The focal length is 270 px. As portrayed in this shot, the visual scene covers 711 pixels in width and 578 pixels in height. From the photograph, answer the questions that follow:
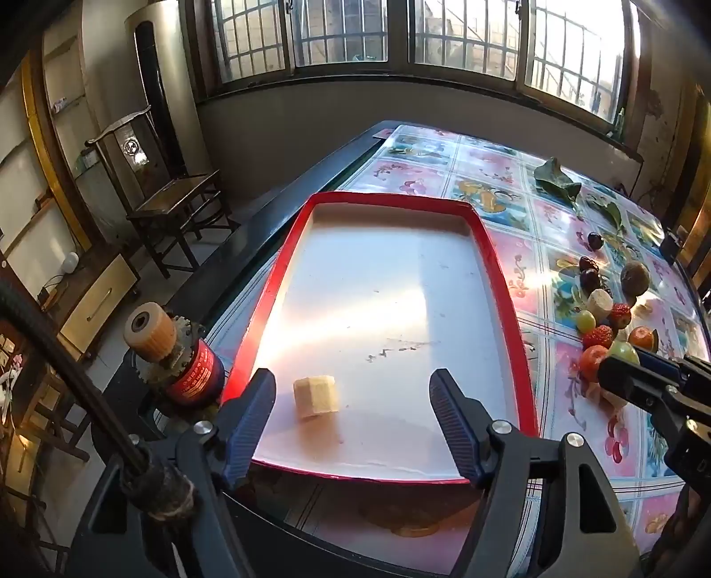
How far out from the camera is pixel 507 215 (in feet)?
1.078

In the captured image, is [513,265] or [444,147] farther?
[444,147]

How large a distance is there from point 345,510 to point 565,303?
11.05 inches

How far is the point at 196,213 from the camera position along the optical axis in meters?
1.119

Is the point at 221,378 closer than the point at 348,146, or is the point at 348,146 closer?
the point at 221,378

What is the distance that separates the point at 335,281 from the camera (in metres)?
0.253

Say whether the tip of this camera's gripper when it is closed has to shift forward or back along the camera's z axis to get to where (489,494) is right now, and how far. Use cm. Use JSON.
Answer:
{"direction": "back", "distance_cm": 8.2}

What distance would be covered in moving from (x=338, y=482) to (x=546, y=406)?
0.166 meters

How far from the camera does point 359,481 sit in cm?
14.4

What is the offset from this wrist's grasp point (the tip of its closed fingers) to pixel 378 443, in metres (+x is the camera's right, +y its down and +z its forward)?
(0.017, 0.058, 0.030)

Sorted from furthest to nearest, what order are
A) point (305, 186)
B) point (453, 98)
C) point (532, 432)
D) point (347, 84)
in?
1. point (347, 84)
2. point (453, 98)
3. point (305, 186)
4. point (532, 432)

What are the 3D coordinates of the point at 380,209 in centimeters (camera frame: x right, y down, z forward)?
(3.3, -11.0, 31.8)

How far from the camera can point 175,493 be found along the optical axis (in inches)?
1.57

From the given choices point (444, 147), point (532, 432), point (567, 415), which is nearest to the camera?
point (532, 432)

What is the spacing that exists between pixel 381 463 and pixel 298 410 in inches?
2.56

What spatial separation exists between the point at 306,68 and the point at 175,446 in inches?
67.55

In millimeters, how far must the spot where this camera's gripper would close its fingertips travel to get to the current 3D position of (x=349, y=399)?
61

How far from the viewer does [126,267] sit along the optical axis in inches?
44.55

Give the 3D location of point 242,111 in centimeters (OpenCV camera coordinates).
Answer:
(-67.3, -115.4, 128.1)

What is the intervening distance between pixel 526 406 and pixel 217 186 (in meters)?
1.505

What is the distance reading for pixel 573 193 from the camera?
37.6 centimetres

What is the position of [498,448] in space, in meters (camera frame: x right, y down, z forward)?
(0.043, 0.044, 0.064)

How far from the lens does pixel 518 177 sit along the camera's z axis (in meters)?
0.416

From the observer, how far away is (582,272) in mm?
235

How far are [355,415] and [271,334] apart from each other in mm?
95

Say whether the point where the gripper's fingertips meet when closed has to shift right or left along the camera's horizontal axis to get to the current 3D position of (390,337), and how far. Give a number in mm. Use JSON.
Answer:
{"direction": "right", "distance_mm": 30}

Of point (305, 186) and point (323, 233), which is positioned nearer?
point (323, 233)
